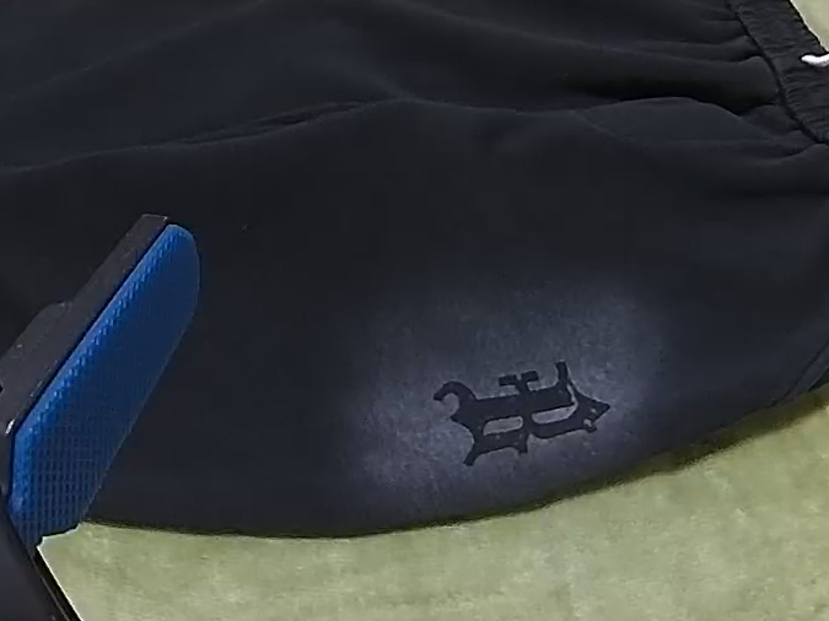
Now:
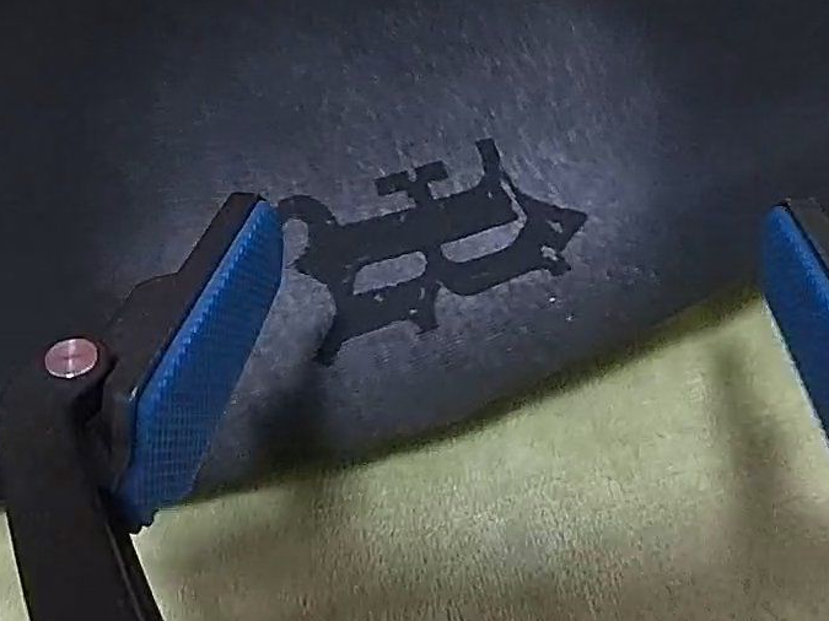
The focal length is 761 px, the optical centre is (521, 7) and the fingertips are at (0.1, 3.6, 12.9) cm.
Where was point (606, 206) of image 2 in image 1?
[621, 403]
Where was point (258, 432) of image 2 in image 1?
[429, 496]
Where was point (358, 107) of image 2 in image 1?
[494, 340]
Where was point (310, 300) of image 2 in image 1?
[460, 435]
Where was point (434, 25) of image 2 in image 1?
[542, 299]
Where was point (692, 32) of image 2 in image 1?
[686, 312]
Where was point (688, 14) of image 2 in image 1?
[686, 301]
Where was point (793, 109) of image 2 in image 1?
[733, 360]
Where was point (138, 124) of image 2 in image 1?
[362, 335]
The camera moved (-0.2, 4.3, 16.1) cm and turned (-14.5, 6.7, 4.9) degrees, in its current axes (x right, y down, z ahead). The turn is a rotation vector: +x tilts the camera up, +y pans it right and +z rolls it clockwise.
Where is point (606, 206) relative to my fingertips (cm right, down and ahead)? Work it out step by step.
In image 1: (621, 403)
Lens distortion: too large to triangulate
Depth by eye: about 17.1 cm
Right of the camera: about 2.0 cm
Down from the camera: about 4.6 cm
Offset = (right, down, depth) - fingertips = (2.0, 4.6, 17.1) - (0.1, 3.6, 12.9) = (1.9, 1.0, 4.2) cm
Is that point where the fingertips would close? no
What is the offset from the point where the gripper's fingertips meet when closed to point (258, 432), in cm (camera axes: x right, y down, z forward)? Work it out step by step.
In image 1: (429, 496)
Lens distortion: too large to triangulate
Depth by eye: about 13.5 cm
Right of the camera: about -5.5 cm
Down from the camera: about 9.0 cm
Offset = (right, down, depth) - fingertips = (-5.5, 9.0, 13.5) - (0.1, 3.6, 12.9) = (-5.6, 5.4, 0.6) cm
Is that point where the fingertips would close? no
